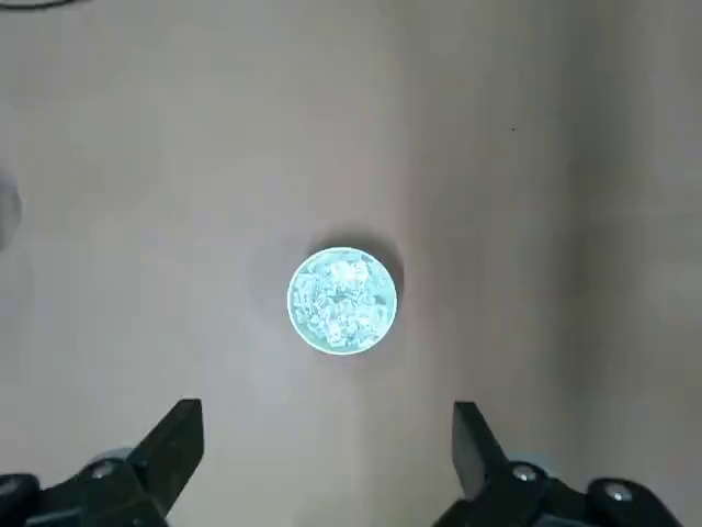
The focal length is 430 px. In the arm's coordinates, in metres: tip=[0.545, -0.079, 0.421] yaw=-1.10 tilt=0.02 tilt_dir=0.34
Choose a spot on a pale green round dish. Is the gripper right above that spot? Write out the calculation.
Pale green round dish: pixel (342, 293)
Where the gripper would land: (350, 277)
Gap right in the picture ≈ -0.010 m
Gap up in the picture ≈ -0.020 m
Picture right, in the arm's axes = (cos(yaw), sin(yaw)) = (cos(-1.10), sin(-1.10)) = (0.454, -0.891)
Picture up, in the arm's axes = (-sin(yaw), cos(yaw)) = (0.891, 0.454)
Move = gap right × picture right + gap up × picture up = -0.010 × (0.454, -0.891) + (-0.020) × (0.891, 0.454) = (-0.022, 0.000) m
Target = tip + move = (0.545, -0.079) + (-0.022, 0.000) = (0.523, -0.079) m
Length of the move = √((-0.022)² + 0.000²) = 0.022 m
Lined up (within 0.02 m)? 0.022 ≥ 0.02, so no
